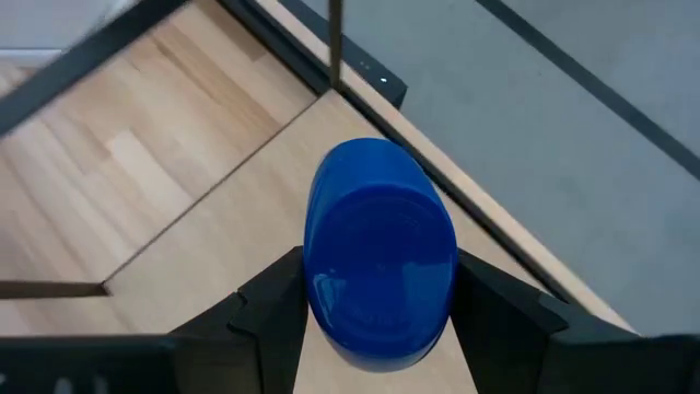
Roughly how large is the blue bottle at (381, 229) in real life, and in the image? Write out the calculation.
True size ≈ 6.5 cm
Endpoints: (369, 369), (390, 142)
Size in the image = √((390 - 369)² + (369 - 142)²) = 228 px
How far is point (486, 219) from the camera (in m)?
0.26
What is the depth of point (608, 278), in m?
1.10
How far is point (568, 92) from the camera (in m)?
1.26
